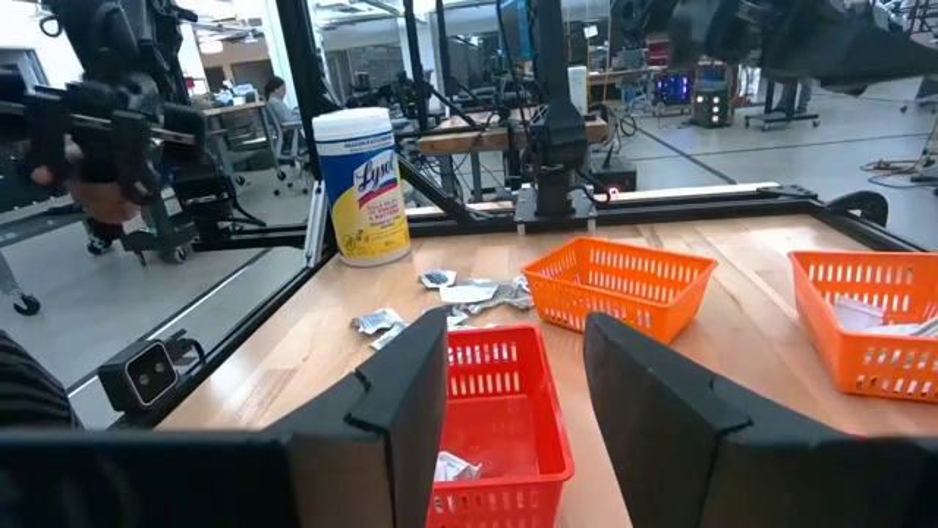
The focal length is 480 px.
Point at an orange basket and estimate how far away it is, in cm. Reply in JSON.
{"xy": [636, 283], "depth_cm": 54.7}
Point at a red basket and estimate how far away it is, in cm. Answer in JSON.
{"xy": [881, 365], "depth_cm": 34.4}
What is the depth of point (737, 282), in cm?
57.0
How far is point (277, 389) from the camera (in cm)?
45.5
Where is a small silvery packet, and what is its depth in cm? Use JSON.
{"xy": [375, 321], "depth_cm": 56.1}
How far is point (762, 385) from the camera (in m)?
0.388
